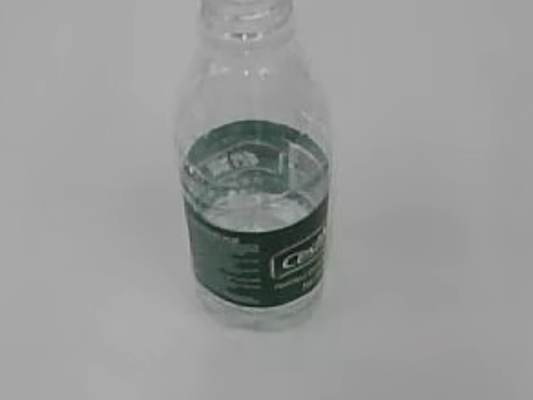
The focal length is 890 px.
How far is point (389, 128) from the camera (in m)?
0.461
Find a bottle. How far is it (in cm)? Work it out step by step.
Pixel: (250, 121)
Edges: (177, 139), (329, 139)
Span in the image = 329 - 177 = 152 px
Real span ~ 5.5 cm
Depth = focal length * real span / span in the image = 890 * 5.5 / 152 = 32.2 cm
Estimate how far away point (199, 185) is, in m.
0.327
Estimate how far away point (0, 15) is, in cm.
53.4
